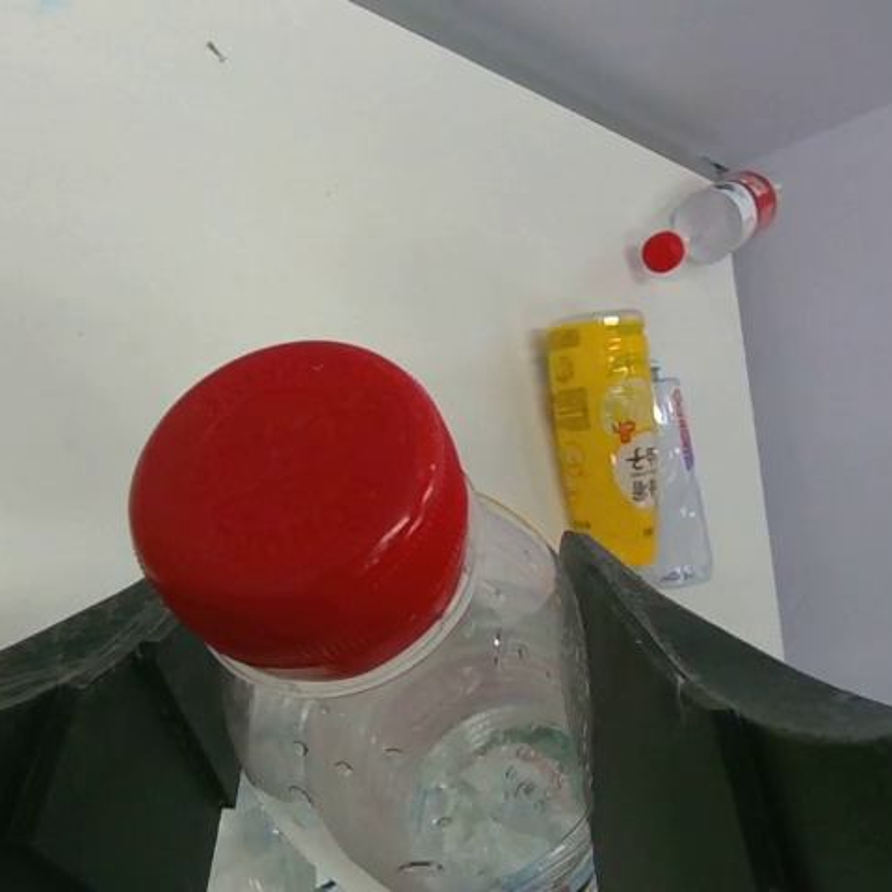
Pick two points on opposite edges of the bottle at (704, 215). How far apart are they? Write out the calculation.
Real span ≈ 6.4 cm
Endpoints: (690, 195), (731, 253)
Apparent span = sqrt((731 - 690)^2 + (253 - 195)^2) = 71 px
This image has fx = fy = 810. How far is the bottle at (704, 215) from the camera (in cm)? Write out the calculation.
Depth = focal length * real span / apparent span = 810 * 6.4 / 71 = 73.0 cm
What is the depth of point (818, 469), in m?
0.79
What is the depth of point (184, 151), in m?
0.41
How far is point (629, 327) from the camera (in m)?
0.54
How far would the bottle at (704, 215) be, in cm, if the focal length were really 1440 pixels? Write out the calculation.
Depth = focal length * real span / apparent span = 1440 * 6.4 / 71 = 129.8 cm
